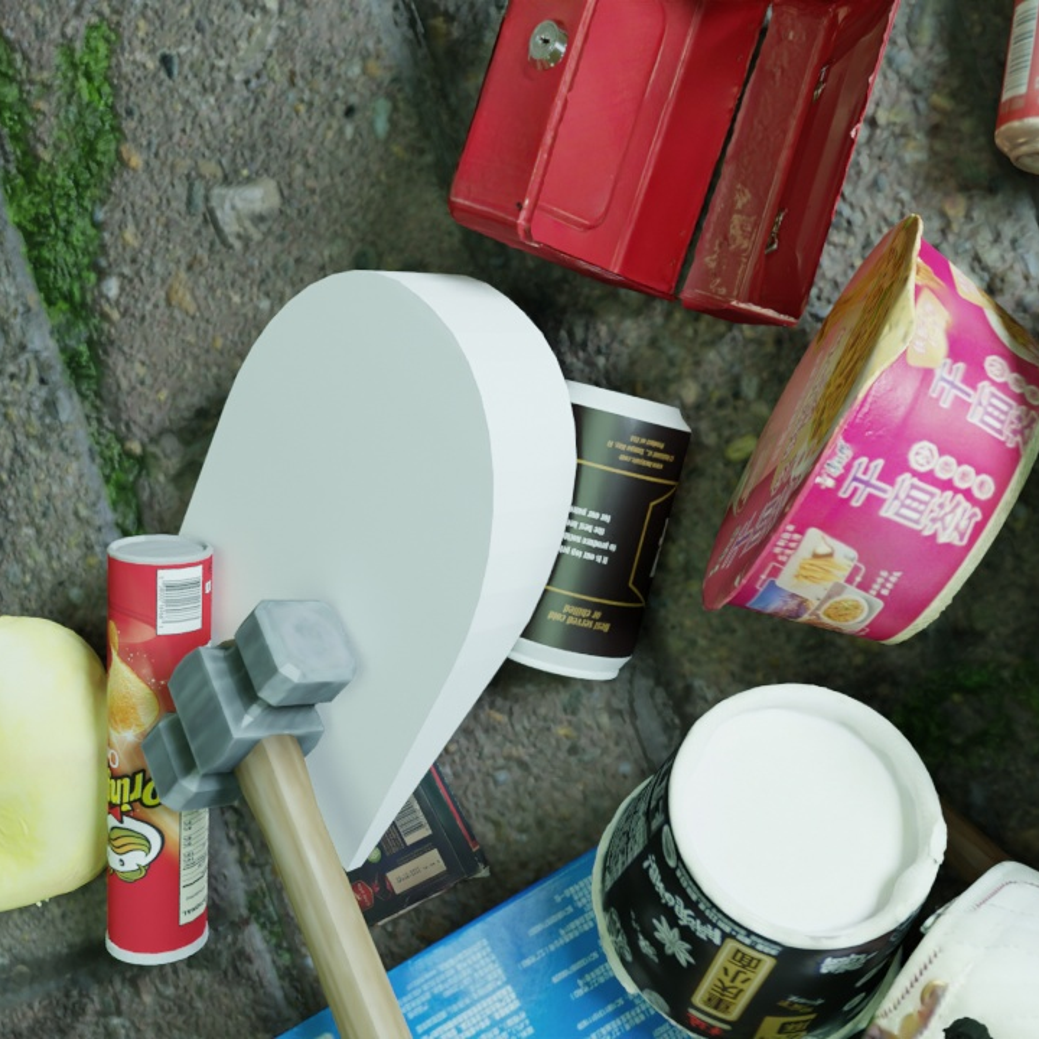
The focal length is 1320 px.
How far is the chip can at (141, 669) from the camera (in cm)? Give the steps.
Edge pixels: (159, 536), (159, 963)
True span across the line of sight ≈ 21.9 cm
Span in pixels = 963 - 536 = 427 px
Distance from the camera = focal length * true span / span in pixels = 1320 * 21.9 / 427 = 67.7 cm
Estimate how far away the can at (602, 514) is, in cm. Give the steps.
Edge pixels: (632, 395), (572, 677)
True span across the line of sight ≈ 13.5 cm
Span in pixels = sqrt((632 - 572)^2 + (677 - 395)^2) = 288 px
Distance from the camera = focal length * true span / span in pixels = 1320 * 13.5 / 288 = 61.9 cm
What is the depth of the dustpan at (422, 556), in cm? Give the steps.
Edge pixels: (543, 333), (316, 794)
True span across the line of sight ≈ 24.6 cm
Span in pixels = sqrt((543 - 316)^2 + (794 - 333)^2) = 514 px
Distance from the camera = focal length * true span / span in pixels = 1320 * 24.6 / 514 = 63.2 cm
